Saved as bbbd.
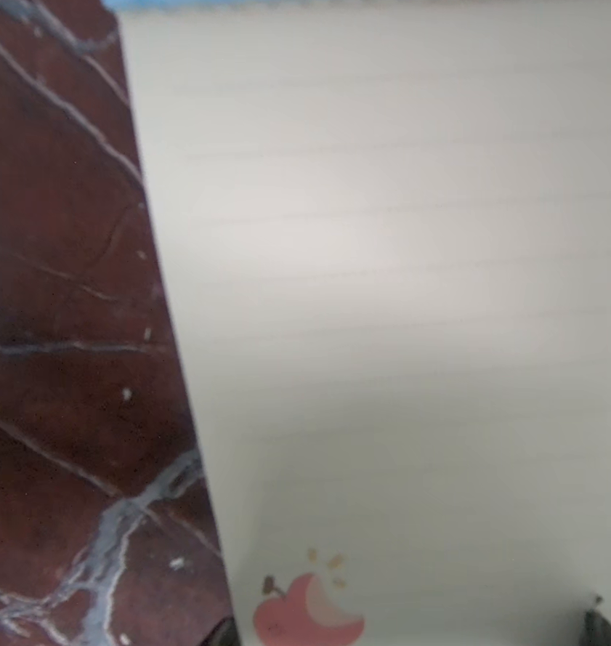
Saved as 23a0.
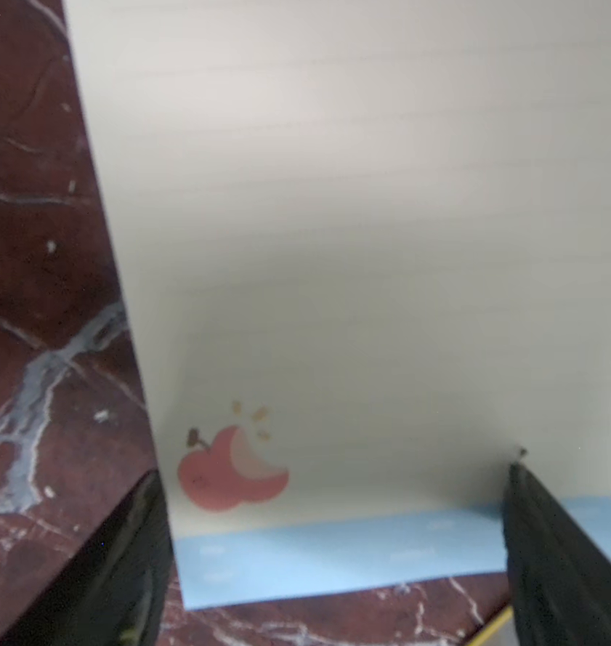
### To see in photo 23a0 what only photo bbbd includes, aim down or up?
Up

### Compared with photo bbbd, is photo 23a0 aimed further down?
Yes

